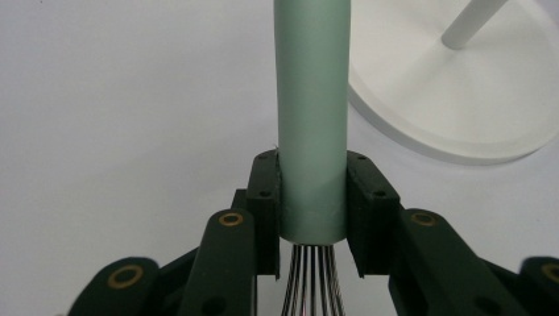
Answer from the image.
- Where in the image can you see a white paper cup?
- I don't see any white paper cup in this image.
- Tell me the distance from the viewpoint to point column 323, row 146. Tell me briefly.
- 8.5 cm from the camera.
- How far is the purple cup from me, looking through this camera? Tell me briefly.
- I can't see the purple cup here.
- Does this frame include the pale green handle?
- Yes.
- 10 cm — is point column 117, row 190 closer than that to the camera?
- No.
